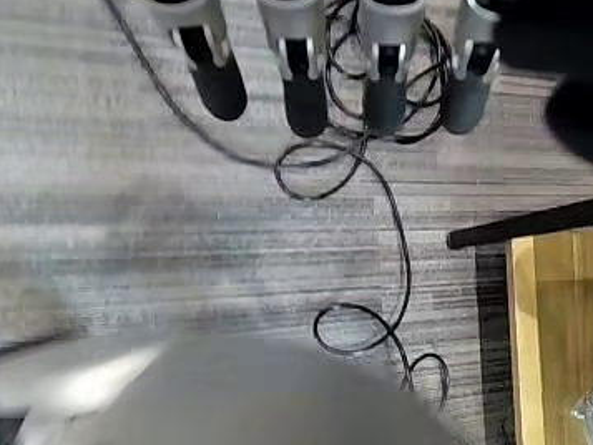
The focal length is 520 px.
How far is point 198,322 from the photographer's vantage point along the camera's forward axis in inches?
23.18

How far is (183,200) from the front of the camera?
609mm

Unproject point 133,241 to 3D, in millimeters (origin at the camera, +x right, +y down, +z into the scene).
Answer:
(-174, 23, 588)

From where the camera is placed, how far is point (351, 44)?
70.0 cm

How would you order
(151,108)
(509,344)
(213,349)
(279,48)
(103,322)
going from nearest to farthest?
(279,48) → (213,349) → (103,322) → (151,108) → (509,344)

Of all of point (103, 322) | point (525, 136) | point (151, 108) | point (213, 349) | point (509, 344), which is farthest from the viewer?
point (525, 136)

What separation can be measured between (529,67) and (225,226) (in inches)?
21.90

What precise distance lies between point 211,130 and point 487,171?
0.381m

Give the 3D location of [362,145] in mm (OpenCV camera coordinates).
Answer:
(87, -99, 683)

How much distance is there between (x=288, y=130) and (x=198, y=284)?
0.712 ft

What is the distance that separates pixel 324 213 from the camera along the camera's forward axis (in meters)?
0.654

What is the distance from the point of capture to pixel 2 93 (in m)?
0.581

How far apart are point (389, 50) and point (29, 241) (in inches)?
20.30

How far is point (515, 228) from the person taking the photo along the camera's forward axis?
1.847ft

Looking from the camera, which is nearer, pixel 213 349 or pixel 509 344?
pixel 213 349

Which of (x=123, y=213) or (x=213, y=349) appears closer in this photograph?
(x=213, y=349)

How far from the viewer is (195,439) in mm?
133

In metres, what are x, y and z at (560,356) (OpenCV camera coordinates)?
(0.328, 0.165, 0.601)

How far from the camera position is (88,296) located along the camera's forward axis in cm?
56.6

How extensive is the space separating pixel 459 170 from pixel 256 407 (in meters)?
0.634

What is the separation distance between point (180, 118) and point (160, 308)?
214mm

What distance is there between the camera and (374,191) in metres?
0.677

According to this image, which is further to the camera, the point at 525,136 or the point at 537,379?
the point at 525,136
